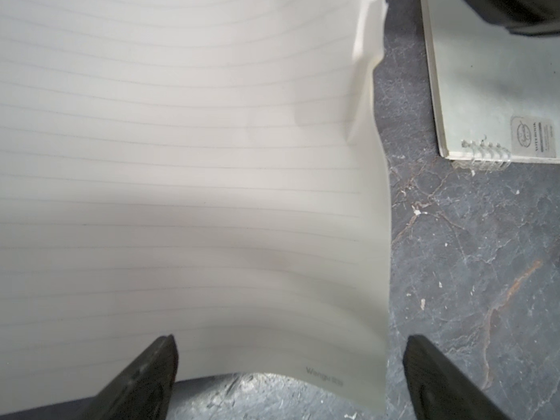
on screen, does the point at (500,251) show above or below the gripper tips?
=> Above
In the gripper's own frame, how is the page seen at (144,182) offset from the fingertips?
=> 2.5 in to the left, then 1.6 in up, then 1.9 in forward
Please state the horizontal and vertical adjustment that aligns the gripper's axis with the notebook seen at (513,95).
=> 7.3 in to the right, then 2.5 in up
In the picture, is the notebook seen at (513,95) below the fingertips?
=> No
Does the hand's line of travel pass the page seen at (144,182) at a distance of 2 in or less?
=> No
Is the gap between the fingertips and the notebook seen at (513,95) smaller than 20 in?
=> Yes
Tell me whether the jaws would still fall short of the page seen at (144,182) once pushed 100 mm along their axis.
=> No
